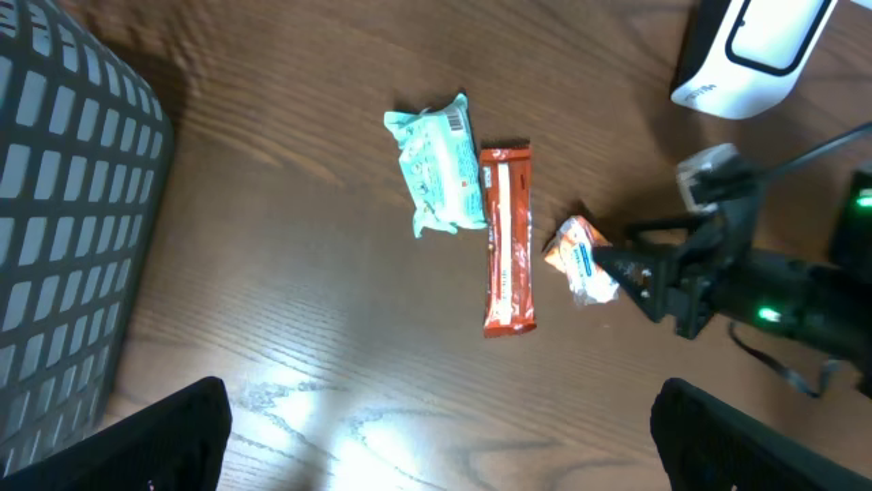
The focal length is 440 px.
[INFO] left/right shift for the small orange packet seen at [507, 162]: 0.064 m right
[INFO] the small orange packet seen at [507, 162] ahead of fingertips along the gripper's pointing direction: 0.333 m
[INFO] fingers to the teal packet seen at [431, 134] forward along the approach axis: 0.318 m
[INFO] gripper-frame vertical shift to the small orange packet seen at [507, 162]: 0.040 m down
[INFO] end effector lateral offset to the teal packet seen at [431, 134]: 0.007 m left
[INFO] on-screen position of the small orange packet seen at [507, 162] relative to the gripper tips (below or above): above
